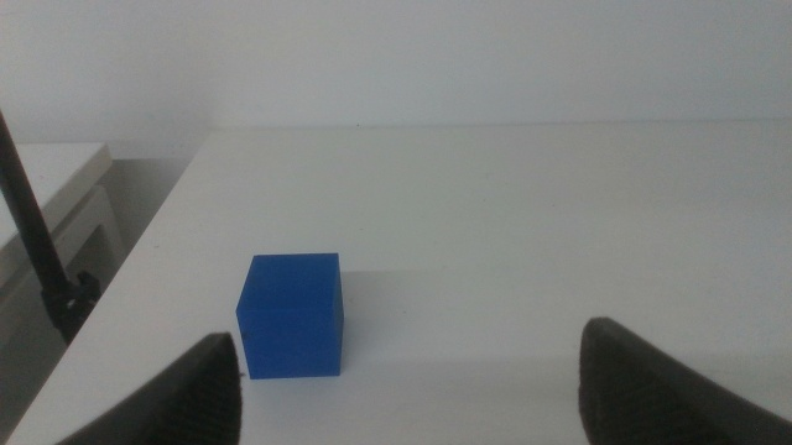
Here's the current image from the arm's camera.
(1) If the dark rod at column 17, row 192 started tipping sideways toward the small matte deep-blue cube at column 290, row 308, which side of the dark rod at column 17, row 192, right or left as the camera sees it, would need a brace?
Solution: Right
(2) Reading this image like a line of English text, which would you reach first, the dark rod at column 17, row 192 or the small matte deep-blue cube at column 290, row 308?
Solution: The dark rod
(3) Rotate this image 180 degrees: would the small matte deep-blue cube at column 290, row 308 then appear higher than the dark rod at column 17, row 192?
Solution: Yes
